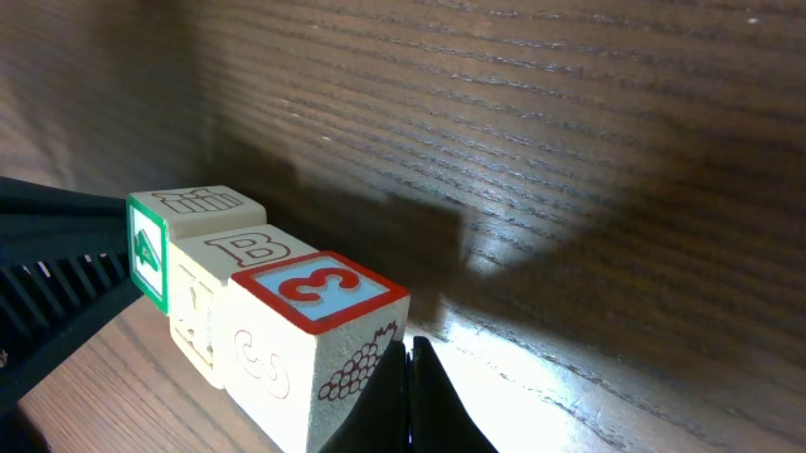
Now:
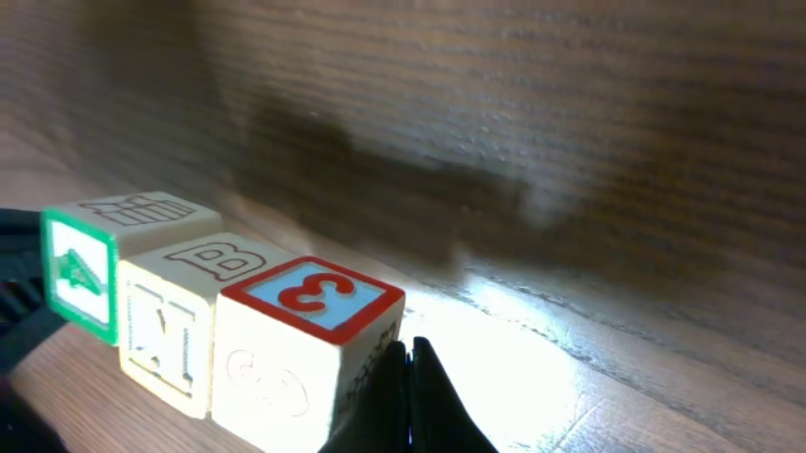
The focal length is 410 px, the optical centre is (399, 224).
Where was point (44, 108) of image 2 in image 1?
[48, 106]
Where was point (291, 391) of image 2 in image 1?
moved
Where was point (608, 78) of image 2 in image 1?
[663, 128]
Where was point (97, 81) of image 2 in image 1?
[102, 82]
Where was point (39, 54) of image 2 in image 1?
[47, 50]
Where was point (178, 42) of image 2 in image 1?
[186, 48]
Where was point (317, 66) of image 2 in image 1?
[332, 86]
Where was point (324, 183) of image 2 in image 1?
[330, 213]
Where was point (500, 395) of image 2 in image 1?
out of view
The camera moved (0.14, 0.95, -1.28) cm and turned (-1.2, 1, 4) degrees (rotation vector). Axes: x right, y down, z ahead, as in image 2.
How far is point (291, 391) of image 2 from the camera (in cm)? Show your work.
In image 1: it moved, so can't triangulate
Depth ≈ 8.1 cm
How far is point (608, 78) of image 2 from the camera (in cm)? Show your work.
In image 1: (663, 128)
Lens distortion: small
Corrected for the turn = (663, 128) rotated by (1.2, -1, -4) degrees = (647, 102)
Shift in x = 647 - 608 = 39 px
Pixels from centre = 647 - 399 = 248 px
Depth = (focal length * move right - pixels from centre * move ahead) / shift = (410 * 0.14 - 248 * (-1.28)) / 39 = (57.4 - (-317.44)) / 39 = 374.84 / 39 = 9.6 cm
